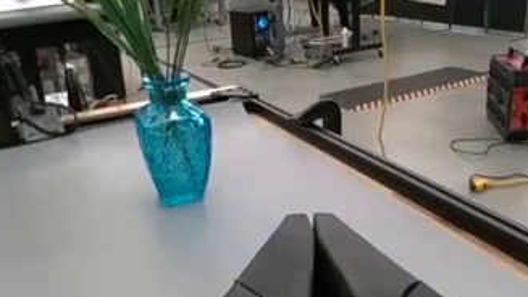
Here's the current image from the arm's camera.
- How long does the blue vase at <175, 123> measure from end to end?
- 131 mm.
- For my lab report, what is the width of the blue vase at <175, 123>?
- 72 mm.
